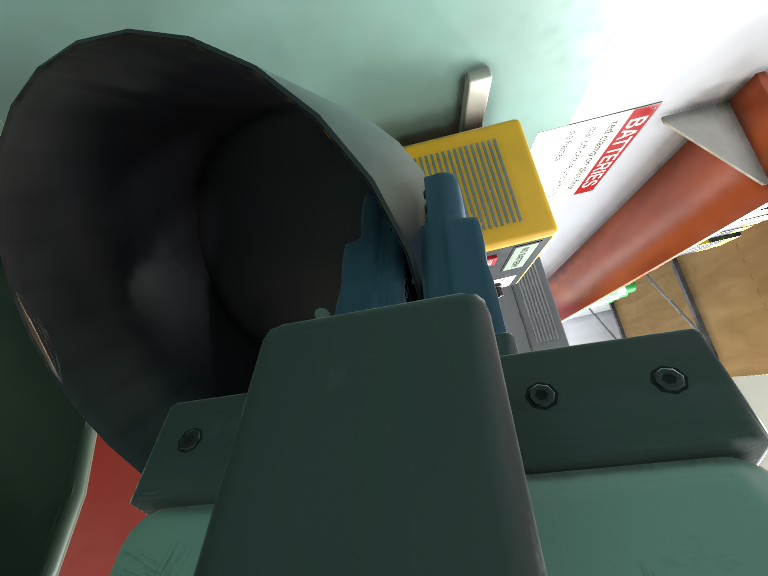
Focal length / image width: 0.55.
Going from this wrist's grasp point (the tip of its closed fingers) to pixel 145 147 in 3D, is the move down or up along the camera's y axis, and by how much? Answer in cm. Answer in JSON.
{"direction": "up", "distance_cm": 3.5}

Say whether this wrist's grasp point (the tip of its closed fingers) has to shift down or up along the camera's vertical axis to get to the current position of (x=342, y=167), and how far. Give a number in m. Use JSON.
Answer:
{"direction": "up", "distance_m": 0.029}

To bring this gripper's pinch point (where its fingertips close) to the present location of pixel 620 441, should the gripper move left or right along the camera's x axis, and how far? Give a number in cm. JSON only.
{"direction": "right", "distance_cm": 2.0}

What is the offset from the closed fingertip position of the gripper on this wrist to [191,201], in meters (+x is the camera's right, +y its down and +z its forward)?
(-0.115, -0.020, 0.079)

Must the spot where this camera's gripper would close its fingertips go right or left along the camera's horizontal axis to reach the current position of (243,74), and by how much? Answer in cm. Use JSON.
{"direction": "left", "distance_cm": 5.7}

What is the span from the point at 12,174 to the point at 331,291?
135mm

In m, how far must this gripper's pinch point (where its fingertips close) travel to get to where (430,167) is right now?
0.540

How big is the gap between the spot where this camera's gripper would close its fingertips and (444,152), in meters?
0.554

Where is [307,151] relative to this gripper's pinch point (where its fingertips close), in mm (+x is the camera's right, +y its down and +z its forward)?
(-48, -38, 49)

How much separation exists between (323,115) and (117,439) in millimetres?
177

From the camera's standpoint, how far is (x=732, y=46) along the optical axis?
711 millimetres

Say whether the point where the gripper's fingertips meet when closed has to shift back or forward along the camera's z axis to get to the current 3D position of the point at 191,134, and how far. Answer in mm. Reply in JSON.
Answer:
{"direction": "forward", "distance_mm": 45}

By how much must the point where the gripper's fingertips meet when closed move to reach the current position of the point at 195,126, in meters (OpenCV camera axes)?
(-0.097, -0.046, 0.041)

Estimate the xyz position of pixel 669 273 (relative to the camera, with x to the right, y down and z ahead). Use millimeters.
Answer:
(1465, -74, 2233)

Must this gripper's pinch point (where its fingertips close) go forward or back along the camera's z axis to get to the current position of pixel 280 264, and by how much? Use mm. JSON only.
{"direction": "forward", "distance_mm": 78}

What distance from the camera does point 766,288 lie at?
166.4 cm

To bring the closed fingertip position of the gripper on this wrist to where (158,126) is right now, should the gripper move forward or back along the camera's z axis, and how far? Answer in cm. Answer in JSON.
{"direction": "forward", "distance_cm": 2.8}

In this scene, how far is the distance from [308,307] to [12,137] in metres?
0.138

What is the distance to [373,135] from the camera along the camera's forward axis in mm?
148

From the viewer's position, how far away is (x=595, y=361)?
0.223ft
